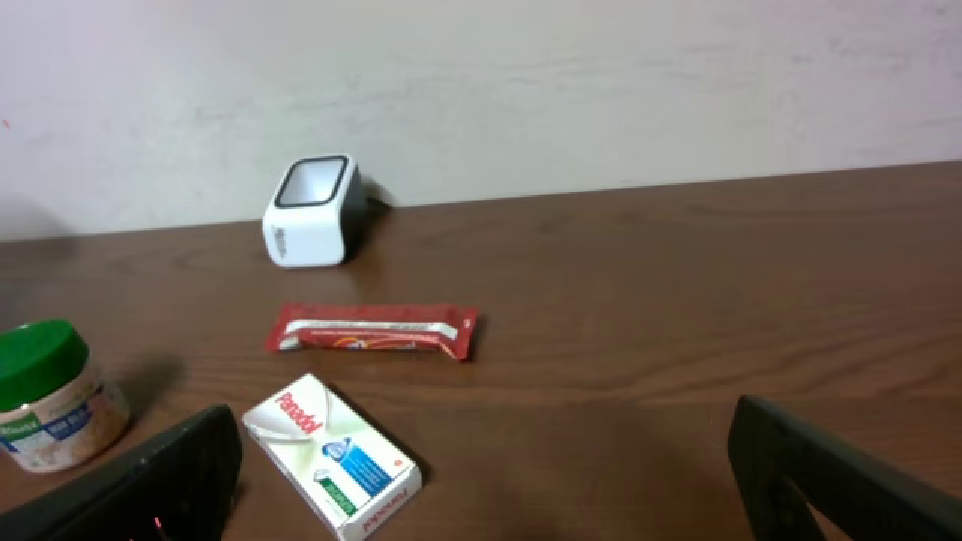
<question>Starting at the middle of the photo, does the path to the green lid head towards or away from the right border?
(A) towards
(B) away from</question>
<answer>B</answer>
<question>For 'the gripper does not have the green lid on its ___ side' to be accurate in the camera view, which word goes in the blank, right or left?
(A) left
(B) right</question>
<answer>B</answer>
